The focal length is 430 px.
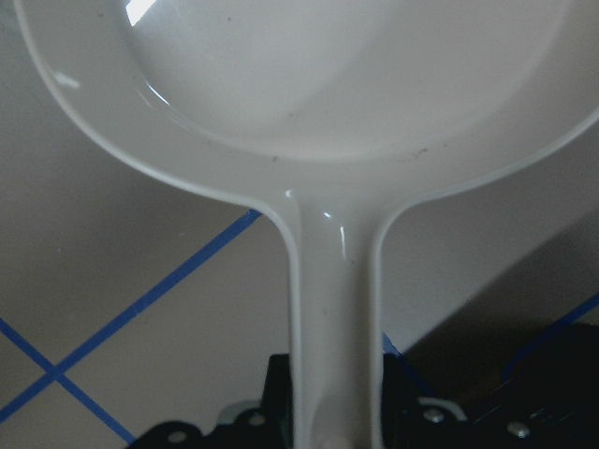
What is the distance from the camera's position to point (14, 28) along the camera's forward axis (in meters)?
0.297

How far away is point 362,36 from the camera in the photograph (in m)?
0.187

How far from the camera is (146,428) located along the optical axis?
38.2cm

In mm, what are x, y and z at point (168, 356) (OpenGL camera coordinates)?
(-110, -110, -363)

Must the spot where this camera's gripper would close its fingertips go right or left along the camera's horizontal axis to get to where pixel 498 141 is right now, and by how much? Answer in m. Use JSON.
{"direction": "right", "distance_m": 0.066}

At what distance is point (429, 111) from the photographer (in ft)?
0.626

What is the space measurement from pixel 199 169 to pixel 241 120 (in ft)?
0.139

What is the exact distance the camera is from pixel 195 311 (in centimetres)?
35.3

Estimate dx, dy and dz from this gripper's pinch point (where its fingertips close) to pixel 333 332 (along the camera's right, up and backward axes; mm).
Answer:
(-2, 24, 21)

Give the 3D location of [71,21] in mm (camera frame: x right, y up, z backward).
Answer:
(-87, 78, -165)

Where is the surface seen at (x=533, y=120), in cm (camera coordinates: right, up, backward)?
(9.2, 4.2, -17.1)

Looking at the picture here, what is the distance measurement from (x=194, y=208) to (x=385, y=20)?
0.201m

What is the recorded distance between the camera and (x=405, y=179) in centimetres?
16.8

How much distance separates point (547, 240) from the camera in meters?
0.342

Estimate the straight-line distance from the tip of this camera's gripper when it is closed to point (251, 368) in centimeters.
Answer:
22.2

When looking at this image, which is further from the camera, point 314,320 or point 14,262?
point 14,262

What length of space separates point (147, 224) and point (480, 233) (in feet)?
0.848

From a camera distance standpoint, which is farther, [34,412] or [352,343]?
[34,412]

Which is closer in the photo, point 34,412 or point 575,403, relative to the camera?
point 575,403

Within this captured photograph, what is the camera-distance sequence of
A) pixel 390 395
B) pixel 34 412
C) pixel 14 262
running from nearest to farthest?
pixel 390 395 < pixel 14 262 < pixel 34 412

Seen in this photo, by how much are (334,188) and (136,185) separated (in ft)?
0.697

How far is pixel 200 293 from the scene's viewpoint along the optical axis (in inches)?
13.72

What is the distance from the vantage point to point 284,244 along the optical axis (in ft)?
1.109

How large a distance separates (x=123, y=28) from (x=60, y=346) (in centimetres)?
28.3

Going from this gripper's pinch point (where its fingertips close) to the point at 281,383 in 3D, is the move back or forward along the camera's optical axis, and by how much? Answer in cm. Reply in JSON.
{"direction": "back", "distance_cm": 2.5}

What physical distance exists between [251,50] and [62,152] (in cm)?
20.2

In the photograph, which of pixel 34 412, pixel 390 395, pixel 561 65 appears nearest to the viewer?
pixel 390 395
